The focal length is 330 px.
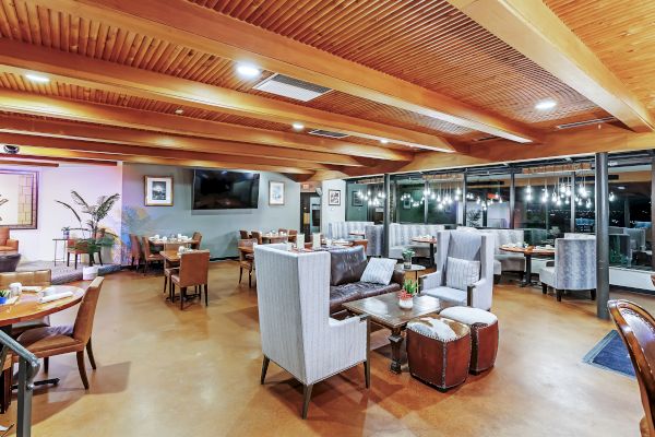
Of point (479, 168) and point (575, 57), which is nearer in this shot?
point (575, 57)

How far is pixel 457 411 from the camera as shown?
2.61 metres

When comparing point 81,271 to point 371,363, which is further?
point 81,271

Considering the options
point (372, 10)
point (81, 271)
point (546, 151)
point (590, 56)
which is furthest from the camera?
point (81, 271)

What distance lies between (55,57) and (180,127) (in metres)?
1.96

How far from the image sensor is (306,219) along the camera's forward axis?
12.2 metres

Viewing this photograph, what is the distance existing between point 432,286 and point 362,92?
297 cm

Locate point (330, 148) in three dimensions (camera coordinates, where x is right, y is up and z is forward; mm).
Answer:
(49, 1271, 5988)

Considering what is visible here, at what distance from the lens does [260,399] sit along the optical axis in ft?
9.03

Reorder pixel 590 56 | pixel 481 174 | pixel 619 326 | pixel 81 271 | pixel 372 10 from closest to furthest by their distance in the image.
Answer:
pixel 619 326 < pixel 372 10 < pixel 590 56 < pixel 81 271 < pixel 481 174

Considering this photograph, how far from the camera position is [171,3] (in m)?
1.81

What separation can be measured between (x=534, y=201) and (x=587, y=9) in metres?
7.20

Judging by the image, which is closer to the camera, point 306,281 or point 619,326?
point 619,326

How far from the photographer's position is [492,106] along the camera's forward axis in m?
3.77

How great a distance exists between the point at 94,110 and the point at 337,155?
492cm

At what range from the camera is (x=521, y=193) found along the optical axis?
834 centimetres

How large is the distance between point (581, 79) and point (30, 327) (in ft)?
16.9

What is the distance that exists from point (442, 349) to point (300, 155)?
16.5ft

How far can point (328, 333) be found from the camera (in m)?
2.64

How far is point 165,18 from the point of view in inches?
70.4

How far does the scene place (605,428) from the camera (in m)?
2.43

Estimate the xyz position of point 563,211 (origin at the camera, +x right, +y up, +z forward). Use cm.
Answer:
(538, 16, 755)

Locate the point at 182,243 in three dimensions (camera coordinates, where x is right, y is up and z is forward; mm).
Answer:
(-3448, -586, 7910)
